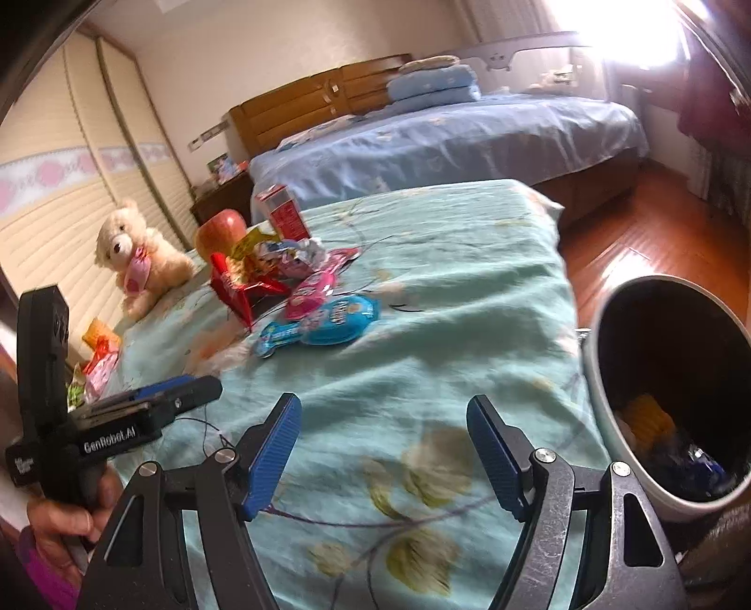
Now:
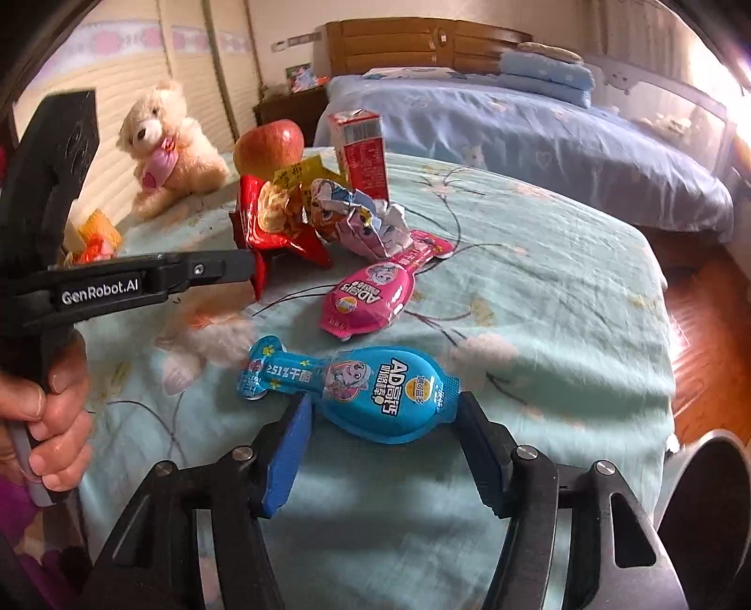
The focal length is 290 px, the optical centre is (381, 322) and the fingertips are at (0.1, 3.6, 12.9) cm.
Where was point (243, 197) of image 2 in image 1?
[218, 266]
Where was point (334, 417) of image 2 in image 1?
[312, 341]
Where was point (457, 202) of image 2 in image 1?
[360, 223]
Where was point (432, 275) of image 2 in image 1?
[348, 270]
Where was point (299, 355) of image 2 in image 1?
[287, 325]
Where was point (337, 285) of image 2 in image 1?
[290, 295]
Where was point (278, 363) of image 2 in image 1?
[277, 332]
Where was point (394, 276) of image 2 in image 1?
[322, 277]
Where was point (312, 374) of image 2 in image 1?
[297, 328]
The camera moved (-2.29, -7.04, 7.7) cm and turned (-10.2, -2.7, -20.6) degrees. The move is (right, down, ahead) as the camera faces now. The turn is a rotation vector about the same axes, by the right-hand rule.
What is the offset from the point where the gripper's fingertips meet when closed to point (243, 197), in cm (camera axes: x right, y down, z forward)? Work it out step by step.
Same point in image 1: (218, 266)
Lens distortion: too large to triangulate
Depth ≈ 15.6 cm
Right of the camera ≈ -8.7 cm
Down from the camera ≈ -7.9 cm
Offset = (right, down, depth) - fingertips = (-8.7, -7.9, 15.6) - (0.1, 3.6, 12.9) = (-8.8, -11.5, 2.7) cm
Between the fingers? no
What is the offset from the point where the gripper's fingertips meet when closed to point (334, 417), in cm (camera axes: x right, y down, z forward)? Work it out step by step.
Same point in image 1: (312, 341)
Lens distortion: small
Corrected for the turn = (312, 341) rotated by (10.2, 2.7, 20.6) degrees = (332, 267)
Shift in y = 267 - 417 = -150 px
Pixels from centre = 267 - 322 = -55 px
Depth = (focal length · move down - pixels from centre · move ahead) / shift = (290 · (-7.04) - (-55) · 7.7) / (-150) = (-2041.6 - (-423.5)) / (-150) = -1618.1 / (-150) = 10.8 cm
Right of the camera ≈ -1.8 cm
Down from the camera ≈ 3.7 cm
Offset = (right, down, depth) - fingertips = (-1.8, 3.7, 10.8) - (0.1, 3.6, 12.9) = (-1.9, 0.1, -2.1) cm
Between the fingers? yes
